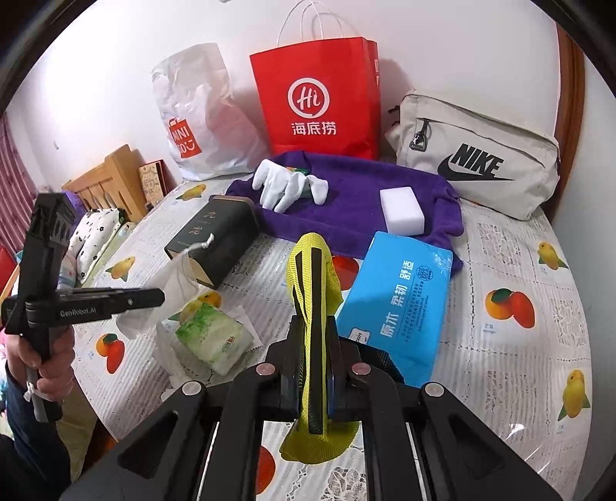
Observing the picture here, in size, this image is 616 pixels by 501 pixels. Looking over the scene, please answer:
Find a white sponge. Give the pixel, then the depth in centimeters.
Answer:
(402, 209), 29.5 centimeters

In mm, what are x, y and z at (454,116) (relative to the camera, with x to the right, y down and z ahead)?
(243, -251, 297)

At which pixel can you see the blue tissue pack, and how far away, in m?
(396, 300), 0.182 m

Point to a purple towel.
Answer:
(357, 204)

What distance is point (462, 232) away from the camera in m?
0.273

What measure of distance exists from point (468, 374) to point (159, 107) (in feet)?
2.249

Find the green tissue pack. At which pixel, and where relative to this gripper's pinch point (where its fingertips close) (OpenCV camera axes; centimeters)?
(212, 335), offset (-10.0, 3.5, 8.1)

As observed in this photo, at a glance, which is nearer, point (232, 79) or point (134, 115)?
point (232, 79)

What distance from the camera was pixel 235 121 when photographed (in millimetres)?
423

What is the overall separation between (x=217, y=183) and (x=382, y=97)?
1.400 feet

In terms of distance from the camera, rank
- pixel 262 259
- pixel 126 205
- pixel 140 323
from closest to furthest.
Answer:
pixel 140 323 < pixel 262 259 < pixel 126 205

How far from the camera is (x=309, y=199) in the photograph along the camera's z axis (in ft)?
1.271

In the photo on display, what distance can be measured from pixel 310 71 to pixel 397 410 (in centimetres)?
46.8

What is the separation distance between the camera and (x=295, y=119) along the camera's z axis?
41.0 centimetres

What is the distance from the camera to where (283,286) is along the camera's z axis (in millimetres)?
282

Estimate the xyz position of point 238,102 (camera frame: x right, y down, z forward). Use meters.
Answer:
(-0.198, -0.422, 0.502)

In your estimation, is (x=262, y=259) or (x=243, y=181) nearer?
(x=262, y=259)

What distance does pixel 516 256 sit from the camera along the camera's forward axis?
0.258m

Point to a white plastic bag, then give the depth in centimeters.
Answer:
(196, 123), 37.6 centimeters

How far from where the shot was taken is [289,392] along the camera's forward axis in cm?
7.1

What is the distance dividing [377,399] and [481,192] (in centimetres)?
41.1

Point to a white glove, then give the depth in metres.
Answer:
[285, 188], 0.356 metres

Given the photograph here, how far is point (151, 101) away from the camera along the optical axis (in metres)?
0.539
